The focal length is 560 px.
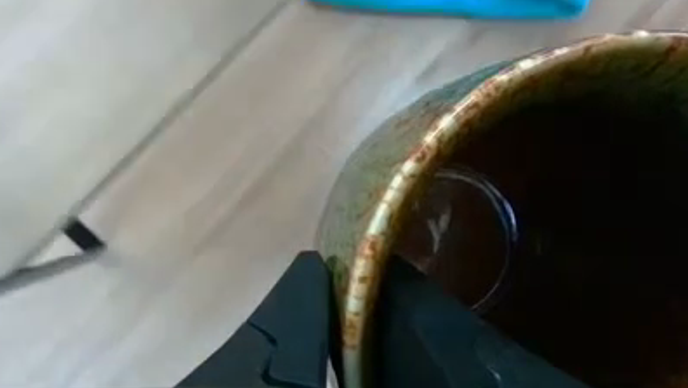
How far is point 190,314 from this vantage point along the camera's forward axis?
329 millimetres

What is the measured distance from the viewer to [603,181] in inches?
6.12

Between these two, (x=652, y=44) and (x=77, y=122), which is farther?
(x=77, y=122)

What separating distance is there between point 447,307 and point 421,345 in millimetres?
12

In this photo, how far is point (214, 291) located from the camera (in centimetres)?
33.2

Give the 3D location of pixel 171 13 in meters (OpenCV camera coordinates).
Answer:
(-0.059, -0.061, 0.186)

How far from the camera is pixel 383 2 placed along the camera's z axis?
1.143 feet

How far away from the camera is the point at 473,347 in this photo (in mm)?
70

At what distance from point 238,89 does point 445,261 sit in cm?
19.9

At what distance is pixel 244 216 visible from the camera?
0.337 metres

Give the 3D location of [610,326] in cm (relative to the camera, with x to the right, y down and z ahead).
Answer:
(7.2, 3.6, 15.7)

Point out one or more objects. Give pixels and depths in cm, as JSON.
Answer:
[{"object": "mug", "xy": [617, 249], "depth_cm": 16.0}]

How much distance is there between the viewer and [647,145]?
0.453 feet

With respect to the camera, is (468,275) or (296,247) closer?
(468,275)

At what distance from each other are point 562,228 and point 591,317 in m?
0.027

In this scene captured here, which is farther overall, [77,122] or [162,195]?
[162,195]

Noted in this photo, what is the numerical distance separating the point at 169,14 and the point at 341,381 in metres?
0.147

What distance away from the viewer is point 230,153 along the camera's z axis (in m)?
0.336
